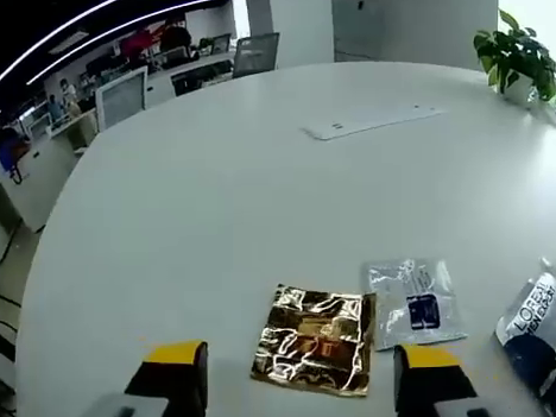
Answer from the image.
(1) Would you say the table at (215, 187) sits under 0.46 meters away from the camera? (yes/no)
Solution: Yes.
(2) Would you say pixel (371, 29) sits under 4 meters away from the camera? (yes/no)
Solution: Yes.
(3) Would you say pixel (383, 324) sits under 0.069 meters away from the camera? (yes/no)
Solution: No.
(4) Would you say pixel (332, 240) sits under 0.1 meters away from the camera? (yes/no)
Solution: No.
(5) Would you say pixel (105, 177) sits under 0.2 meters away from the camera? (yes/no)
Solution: No.
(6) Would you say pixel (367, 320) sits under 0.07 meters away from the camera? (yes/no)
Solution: No.
